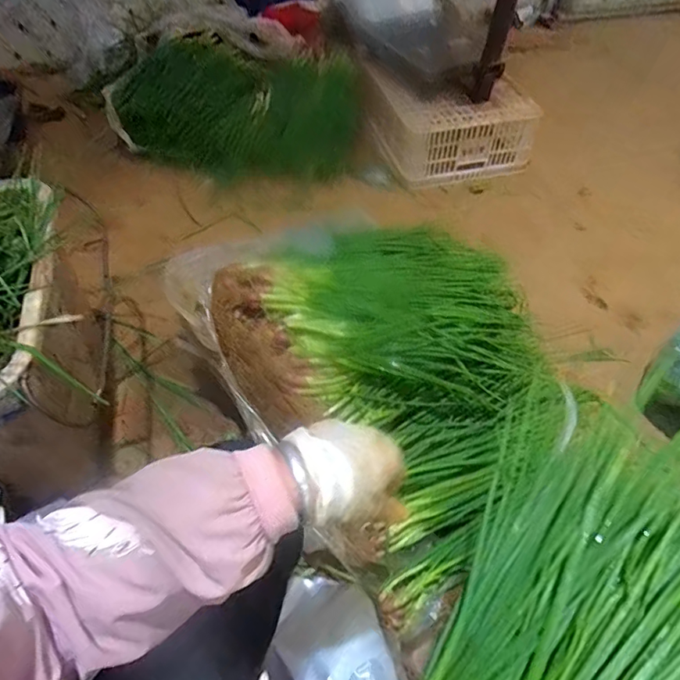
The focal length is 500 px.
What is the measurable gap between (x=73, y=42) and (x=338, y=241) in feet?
4.938

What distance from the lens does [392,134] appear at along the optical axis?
4.702 feet

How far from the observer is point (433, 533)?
2.508ft

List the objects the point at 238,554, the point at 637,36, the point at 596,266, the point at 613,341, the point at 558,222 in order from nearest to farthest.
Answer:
1. the point at 238,554
2. the point at 613,341
3. the point at 596,266
4. the point at 558,222
5. the point at 637,36

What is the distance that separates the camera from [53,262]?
75.1 cm

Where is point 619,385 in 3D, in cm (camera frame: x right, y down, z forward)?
(56.7, 9.3, 101.3)

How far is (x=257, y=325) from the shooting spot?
0.710 m

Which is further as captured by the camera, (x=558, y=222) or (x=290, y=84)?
(x=290, y=84)

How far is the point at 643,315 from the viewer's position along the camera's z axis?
42.97 inches

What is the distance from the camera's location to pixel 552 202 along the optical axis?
1.386 m

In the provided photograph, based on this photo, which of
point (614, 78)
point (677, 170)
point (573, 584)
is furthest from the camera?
point (614, 78)

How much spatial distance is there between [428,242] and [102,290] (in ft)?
2.460

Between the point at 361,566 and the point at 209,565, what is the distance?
0.503 m

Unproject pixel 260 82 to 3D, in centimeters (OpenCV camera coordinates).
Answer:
(-23.6, -76.7, 148.8)

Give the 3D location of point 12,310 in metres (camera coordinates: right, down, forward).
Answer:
(-0.460, -0.041, 0.702)

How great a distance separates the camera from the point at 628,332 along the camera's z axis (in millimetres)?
1073

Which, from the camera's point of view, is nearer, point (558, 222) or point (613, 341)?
point (613, 341)

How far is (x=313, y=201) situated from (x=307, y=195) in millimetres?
36

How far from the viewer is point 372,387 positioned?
2.296ft

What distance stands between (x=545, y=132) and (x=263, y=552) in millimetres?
1648

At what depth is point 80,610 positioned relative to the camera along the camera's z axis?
0.278 m

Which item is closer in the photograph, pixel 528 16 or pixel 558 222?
pixel 558 222

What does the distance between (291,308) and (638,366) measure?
0.752 metres
